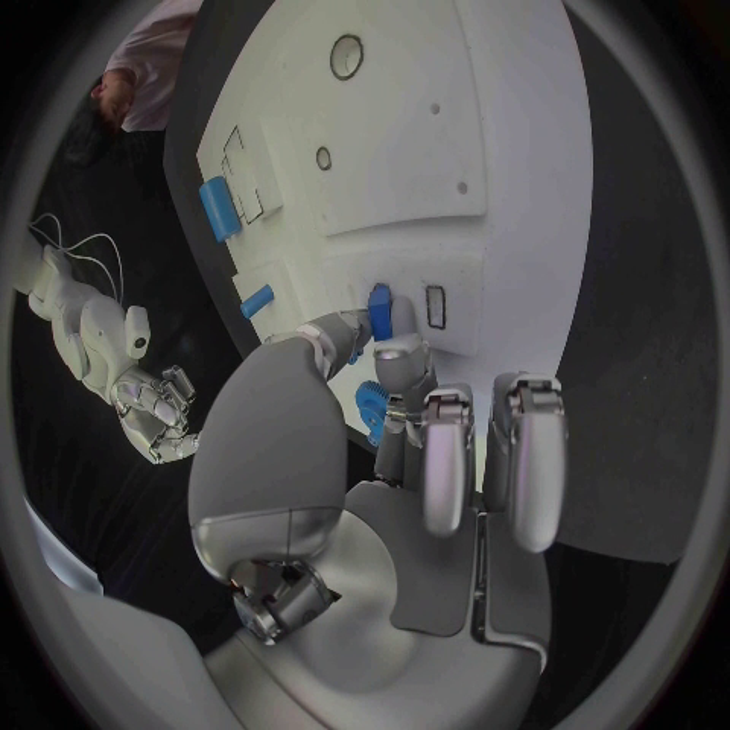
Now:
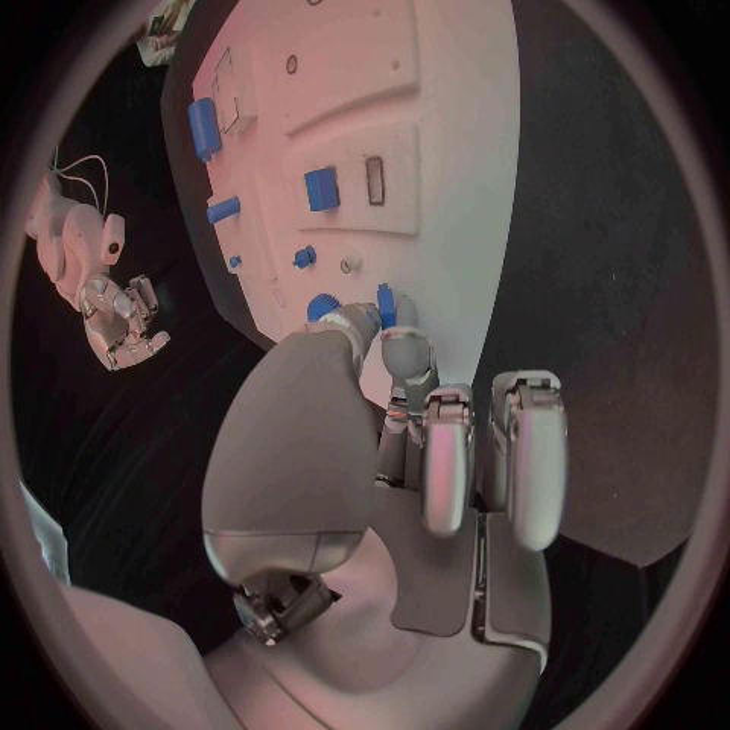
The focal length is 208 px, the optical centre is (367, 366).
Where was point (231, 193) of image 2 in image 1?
[262, 281]
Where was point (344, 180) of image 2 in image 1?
[399, 299]
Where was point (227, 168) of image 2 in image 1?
[251, 250]
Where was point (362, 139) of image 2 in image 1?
[422, 263]
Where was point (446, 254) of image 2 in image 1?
[501, 371]
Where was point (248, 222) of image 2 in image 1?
[284, 311]
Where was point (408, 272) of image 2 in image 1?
[463, 380]
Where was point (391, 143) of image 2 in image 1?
[455, 274]
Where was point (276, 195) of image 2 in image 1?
[314, 291]
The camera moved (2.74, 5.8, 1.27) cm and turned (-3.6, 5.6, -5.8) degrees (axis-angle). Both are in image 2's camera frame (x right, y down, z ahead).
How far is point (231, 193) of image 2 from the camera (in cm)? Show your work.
In image 1: (262, 281)
Lens distortion: too large to triangulate
Depth by eye ≈ 17.9 cm
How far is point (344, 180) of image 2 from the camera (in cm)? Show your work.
In image 1: (399, 299)
Lens distortion: too large to triangulate
Depth by eye ≈ 11.6 cm
